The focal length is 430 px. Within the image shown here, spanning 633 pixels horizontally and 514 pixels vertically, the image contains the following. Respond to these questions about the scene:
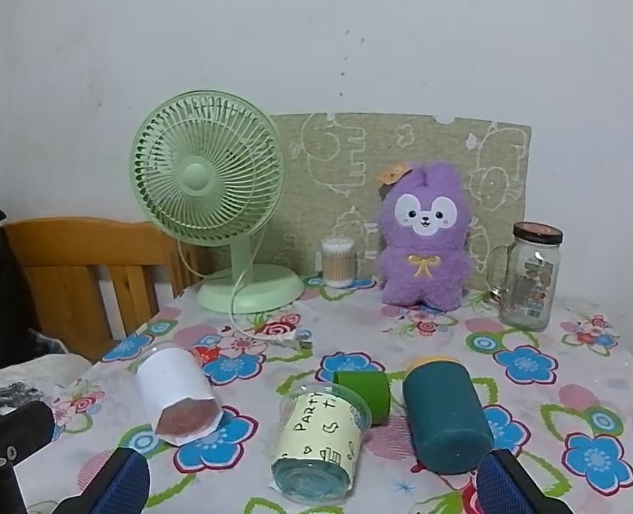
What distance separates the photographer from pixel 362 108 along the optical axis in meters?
0.669

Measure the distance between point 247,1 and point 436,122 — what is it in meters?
0.387

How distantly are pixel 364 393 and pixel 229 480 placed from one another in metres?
0.141

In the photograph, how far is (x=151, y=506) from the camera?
0.927 ft

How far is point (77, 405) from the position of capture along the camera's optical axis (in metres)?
0.409

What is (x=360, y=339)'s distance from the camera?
1.784 ft

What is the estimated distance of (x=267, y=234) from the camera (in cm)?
77.5

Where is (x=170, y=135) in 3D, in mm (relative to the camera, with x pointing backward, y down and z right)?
(-529, -167, -190)

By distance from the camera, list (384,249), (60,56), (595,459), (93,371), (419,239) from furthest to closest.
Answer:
(60,56)
(384,249)
(419,239)
(93,371)
(595,459)

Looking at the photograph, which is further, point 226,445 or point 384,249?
point 384,249

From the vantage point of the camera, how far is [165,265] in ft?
2.613

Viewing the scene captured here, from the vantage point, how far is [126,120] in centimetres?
76.8

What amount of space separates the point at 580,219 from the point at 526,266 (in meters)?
0.196

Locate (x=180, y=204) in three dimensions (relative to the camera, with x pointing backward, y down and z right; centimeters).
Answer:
(-54.9, -7.5, -18.0)

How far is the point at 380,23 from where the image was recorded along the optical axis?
617mm

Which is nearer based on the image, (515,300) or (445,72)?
(515,300)

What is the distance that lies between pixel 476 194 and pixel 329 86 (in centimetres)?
29.6

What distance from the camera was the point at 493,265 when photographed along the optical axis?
68.4 centimetres

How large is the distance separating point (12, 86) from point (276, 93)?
2.334 ft

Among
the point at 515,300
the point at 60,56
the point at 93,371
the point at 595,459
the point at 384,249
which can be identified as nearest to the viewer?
the point at 595,459

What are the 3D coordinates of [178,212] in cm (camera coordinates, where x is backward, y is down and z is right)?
(-55.8, -6.4, -18.5)

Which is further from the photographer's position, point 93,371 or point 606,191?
point 606,191

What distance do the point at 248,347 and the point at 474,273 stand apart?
0.404 m
